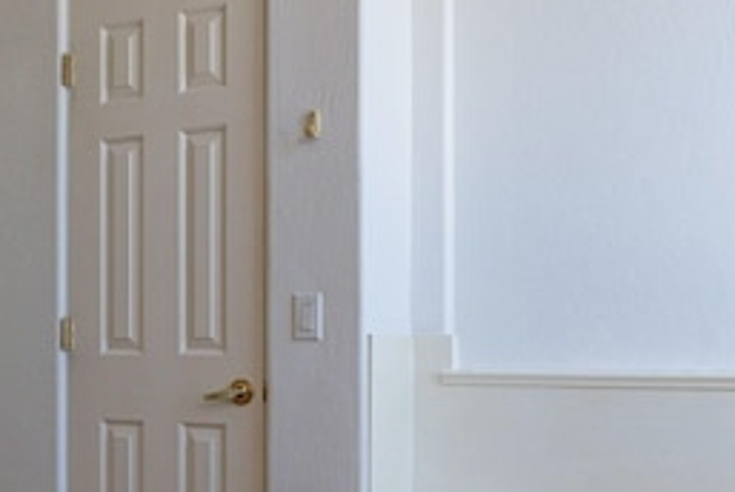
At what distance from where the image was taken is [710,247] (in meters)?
1.93

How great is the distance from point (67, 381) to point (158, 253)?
450mm

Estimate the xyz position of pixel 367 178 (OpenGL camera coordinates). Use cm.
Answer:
(-1, 15, -184)

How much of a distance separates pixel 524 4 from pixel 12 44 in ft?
4.64

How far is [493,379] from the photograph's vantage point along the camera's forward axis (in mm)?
1991

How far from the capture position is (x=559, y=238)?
2.04 meters

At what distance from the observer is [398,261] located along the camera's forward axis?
2034mm

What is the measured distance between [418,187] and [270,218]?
488 mm

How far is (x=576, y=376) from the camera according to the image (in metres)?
1.93

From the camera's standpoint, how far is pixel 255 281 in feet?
6.16

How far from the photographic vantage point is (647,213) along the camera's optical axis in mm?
1989

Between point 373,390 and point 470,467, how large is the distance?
0.41m

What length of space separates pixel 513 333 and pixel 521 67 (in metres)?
0.70

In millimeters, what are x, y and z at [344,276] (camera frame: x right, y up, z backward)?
(-62, -81, -1788)

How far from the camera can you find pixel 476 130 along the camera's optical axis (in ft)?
7.05

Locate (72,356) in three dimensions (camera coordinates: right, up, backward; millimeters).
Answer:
(-820, -309, -1994)

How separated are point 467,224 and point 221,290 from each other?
0.70m

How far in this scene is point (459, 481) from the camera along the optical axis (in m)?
1.98
